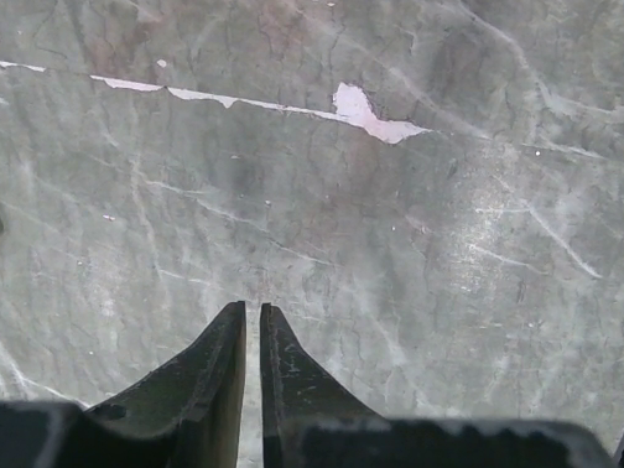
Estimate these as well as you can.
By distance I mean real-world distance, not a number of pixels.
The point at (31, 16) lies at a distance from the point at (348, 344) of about 16cm.
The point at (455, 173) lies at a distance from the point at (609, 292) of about 7cm.
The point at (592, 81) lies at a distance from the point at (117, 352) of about 20cm.
